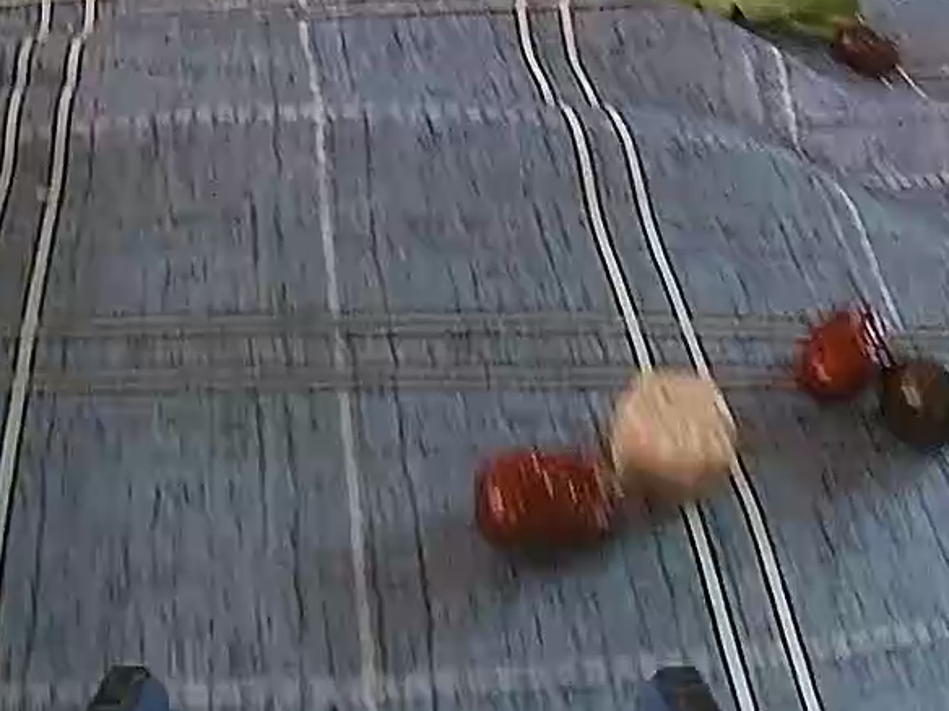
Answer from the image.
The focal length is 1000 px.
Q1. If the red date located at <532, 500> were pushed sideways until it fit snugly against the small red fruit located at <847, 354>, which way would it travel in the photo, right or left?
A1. right

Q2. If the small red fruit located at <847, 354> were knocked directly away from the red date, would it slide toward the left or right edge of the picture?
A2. right

